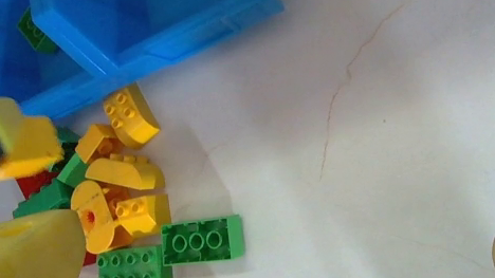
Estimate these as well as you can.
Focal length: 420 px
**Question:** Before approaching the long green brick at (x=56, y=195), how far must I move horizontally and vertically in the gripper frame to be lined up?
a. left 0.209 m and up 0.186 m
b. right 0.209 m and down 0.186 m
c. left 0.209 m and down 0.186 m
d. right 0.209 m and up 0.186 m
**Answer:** c. left 0.209 m and down 0.186 m

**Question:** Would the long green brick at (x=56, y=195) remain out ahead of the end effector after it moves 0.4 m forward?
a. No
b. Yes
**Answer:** a. No

